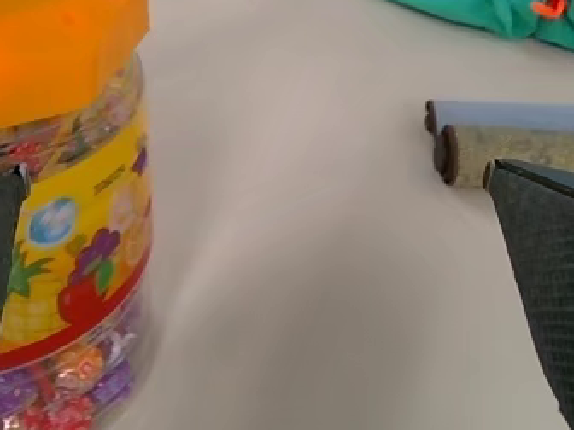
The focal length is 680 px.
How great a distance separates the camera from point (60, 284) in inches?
8.95

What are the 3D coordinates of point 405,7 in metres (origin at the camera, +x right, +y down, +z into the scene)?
(0.126, -0.222, 0.712)

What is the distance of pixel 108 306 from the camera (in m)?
0.252

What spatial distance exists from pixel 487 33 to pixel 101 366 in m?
0.545

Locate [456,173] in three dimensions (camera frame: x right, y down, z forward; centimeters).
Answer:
(10.6, -2.7, 43.3)

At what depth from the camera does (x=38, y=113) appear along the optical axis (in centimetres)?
18.4

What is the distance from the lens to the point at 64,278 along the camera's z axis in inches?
8.93

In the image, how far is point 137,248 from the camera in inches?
10.13

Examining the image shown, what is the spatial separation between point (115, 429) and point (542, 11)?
537 mm

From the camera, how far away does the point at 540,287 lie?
9.3 cm

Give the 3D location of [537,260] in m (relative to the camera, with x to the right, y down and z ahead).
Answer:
(0.033, 0.006, 0.094)

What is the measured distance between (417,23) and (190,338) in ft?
1.529

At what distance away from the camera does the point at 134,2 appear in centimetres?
21.7

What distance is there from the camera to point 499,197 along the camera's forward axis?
105mm

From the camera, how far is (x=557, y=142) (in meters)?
0.439
